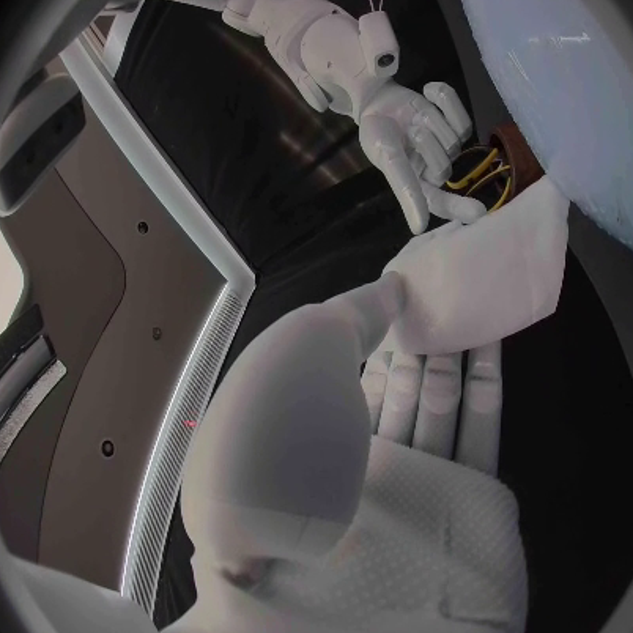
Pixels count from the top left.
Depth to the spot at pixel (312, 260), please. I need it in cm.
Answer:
119.3 centimetres
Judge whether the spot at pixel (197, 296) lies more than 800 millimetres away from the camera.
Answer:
yes
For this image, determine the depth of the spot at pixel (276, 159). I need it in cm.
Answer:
108.2 centimetres
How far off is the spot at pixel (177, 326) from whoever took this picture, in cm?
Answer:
116.2 centimetres
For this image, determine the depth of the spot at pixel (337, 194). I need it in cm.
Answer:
112.1 centimetres
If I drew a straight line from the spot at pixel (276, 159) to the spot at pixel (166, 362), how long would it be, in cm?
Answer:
111.5 centimetres
